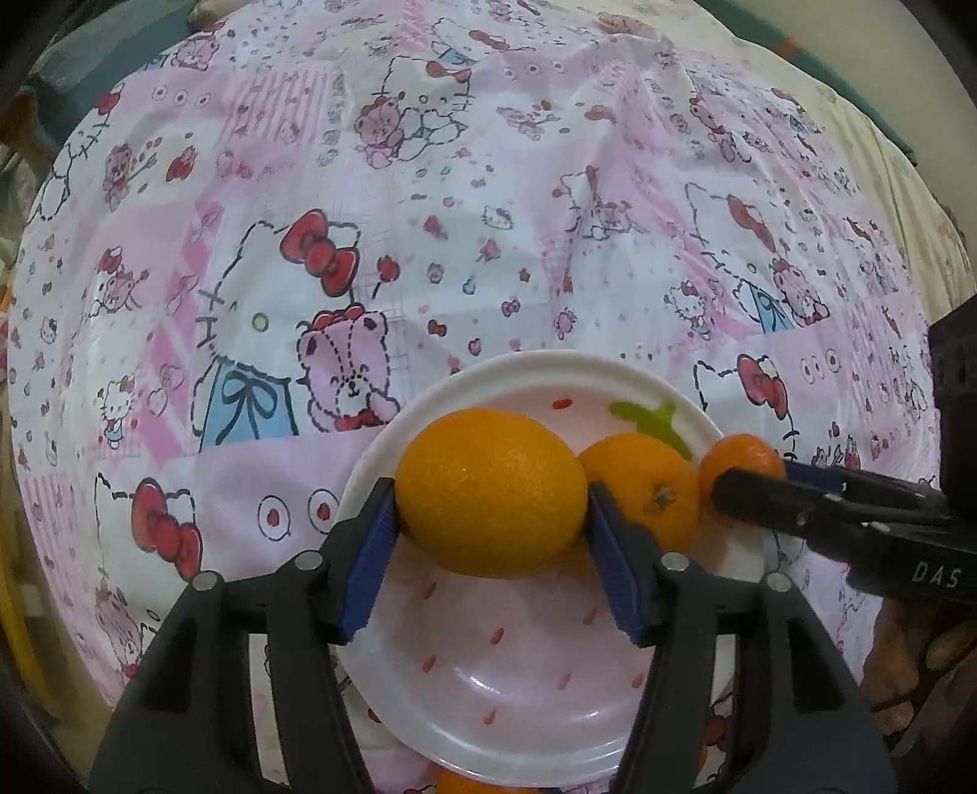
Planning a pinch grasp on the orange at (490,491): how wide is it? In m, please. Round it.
0.06 m
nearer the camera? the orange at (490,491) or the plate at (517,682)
the orange
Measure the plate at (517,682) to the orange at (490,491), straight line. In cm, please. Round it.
11 cm
